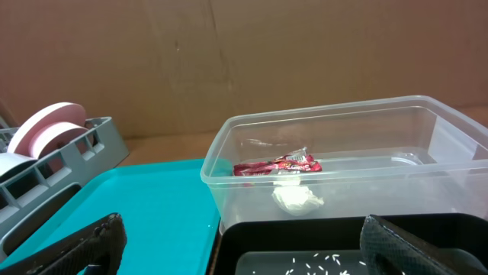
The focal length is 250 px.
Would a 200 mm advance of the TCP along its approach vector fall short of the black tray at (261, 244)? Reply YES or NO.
NO.

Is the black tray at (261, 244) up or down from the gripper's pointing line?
Down.

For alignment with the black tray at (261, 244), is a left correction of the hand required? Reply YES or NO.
NO.

